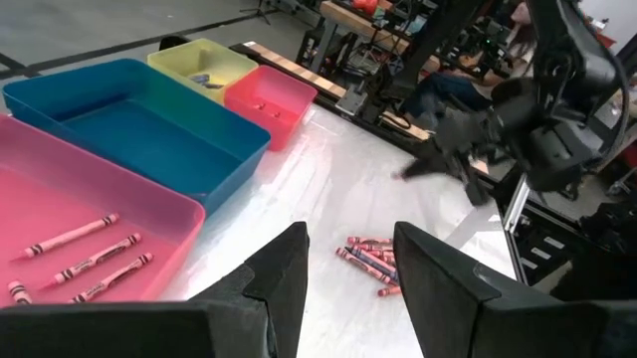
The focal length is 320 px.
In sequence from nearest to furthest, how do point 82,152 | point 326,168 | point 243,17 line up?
1. point 82,152
2. point 326,168
3. point 243,17

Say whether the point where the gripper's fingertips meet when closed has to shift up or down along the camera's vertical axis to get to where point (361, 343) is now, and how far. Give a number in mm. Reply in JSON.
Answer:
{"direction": "down", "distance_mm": 159}

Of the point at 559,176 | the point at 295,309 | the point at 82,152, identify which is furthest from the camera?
the point at 559,176

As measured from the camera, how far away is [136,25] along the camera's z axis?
8.231 feet

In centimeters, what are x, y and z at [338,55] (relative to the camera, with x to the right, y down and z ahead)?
(13.5, -97.7, 247.8)

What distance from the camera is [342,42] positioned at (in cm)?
234.1

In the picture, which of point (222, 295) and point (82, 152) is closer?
point (222, 295)

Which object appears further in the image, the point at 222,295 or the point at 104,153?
the point at 104,153

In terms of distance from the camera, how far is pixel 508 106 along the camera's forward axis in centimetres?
42.5

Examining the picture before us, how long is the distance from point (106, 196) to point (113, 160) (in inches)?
1.73

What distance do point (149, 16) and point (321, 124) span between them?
2.82 metres

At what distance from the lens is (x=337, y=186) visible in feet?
1.84

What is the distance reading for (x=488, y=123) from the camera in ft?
1.42

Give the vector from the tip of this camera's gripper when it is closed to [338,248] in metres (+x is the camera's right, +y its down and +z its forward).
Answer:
(0.014, 0.072, 0.333)

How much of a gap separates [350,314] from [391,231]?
0.18 m

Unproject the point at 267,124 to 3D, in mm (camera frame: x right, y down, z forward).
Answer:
(-89, -95, 533)

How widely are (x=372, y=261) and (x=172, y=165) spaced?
1.009 ft

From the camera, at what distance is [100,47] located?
2074mm

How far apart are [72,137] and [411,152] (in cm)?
64.2

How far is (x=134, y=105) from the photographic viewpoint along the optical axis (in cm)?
51.2

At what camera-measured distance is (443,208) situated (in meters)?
0.64

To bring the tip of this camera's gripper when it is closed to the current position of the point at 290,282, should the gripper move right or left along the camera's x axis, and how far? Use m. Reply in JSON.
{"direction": "left", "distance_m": 0.017}

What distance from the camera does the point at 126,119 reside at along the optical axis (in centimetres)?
48.1

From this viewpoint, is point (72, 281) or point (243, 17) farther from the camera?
point (243, 17)

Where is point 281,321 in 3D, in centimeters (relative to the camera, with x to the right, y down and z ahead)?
(-0.9, 3.0, 6.9)

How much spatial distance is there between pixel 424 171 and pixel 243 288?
47.8 centimetres

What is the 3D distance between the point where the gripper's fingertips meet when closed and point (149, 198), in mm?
295
